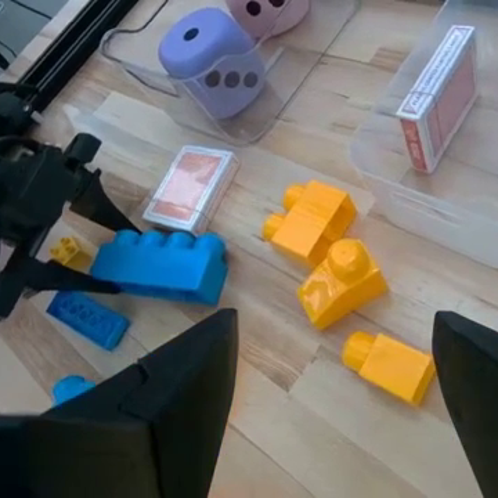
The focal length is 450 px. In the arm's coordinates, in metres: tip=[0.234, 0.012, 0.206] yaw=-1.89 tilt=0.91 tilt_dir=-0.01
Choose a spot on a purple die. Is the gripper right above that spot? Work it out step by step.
Purple die: at (209, 57)
Where the gripper would land: (438, 430)
Gap right in the image ≈ -0.152 m
Gap up in the image ≈ 0.326 m
Image right, in the arm's axes = (cos(yaw), sin(yaw)) = (cos(-1.89), sin(-1.89)) = (-0.314, -0.949)
Image up, in the arm's axes = (-sin(yaw), cos(yaw)) = (0.949, -0.314)
Move = gap right * image right + gap up * image up = -0.152 * (-0.314, -0.949) + 0.326 * (0.949, -0.314) = (0.357, 0.042) m
Target = tip + move = (0.234, 0.012) + (0.357, 0.042) = (0.591, 0.054) m
Distance to move = sqrt(0.357^2 + 0.042^2) = 0.359 m
Lined up (within 0.02 m)? 0.359 >= 0.02, so no
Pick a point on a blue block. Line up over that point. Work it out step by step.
Blue block: at (166, 267)
Where the gripper would land: (438, 430)
Gap right in the image ≈ -0.204 m
Gap up in the image ≈ 0.137 m
Image right, in the arm's axes = (cos(yaw), sin(yaw)) = (cos(-1.89), sin(-1.89)) = (-0.314, -0.949)
Image up, in the arm's axes = (-sin(yaw), cos(yaw)) = (0.949, -0.314)
Move = gap right * image right + gap up * image up = -0.204 * (-0.314, -0.949) + 0.137 * (0.949, -0.314) = (0.194, 0.151) m
Target = tip + move = (0.234, 0.012) + (0.194, 0.151) = (0.428, 0.163) m
Distance to move = sqrt(0.194^2 + 0.151^2) = 0.246 m
Lined up before moving (within 0.02 m)? 0.246 >= 0.02, so no
